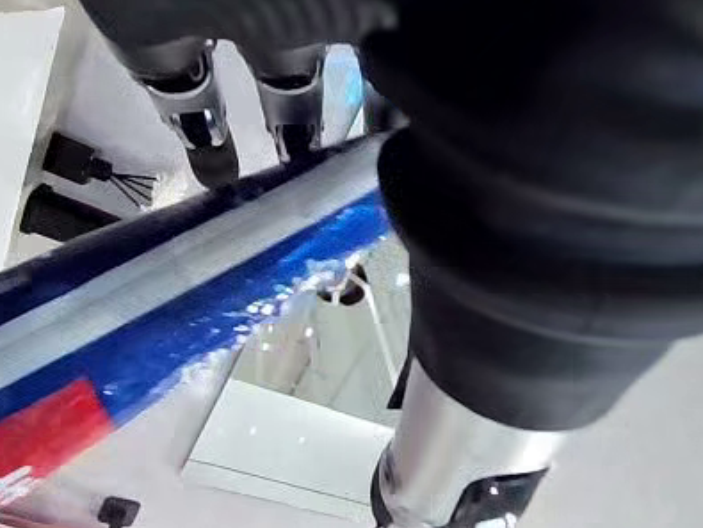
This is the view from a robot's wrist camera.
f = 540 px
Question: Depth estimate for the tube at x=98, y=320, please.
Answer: approx. 116 millimeters

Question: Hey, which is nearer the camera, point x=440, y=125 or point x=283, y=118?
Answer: point x=440, y=125

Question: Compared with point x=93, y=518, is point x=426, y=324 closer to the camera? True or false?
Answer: true

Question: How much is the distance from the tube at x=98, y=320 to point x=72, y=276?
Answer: approx. 12 millimeters

